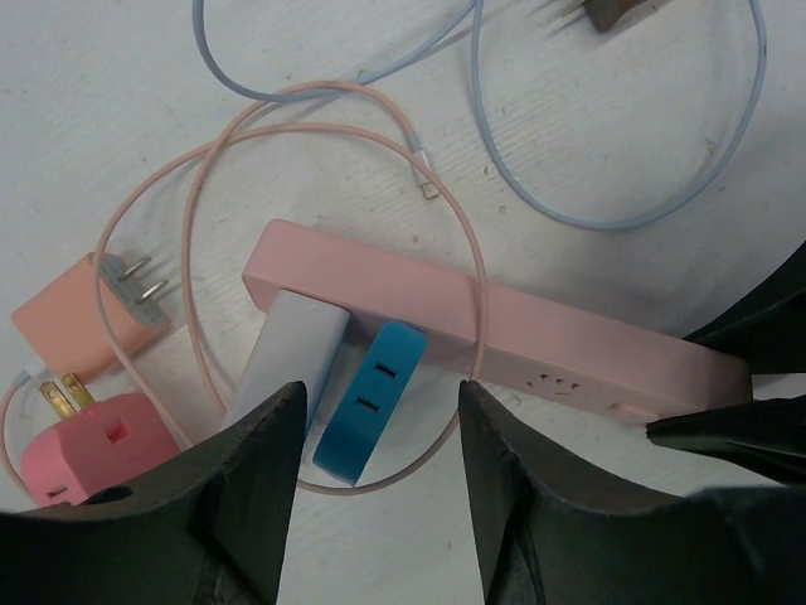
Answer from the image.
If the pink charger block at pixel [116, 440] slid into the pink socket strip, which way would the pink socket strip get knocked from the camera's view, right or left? Right
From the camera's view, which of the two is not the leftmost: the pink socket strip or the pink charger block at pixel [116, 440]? The pink socket strip
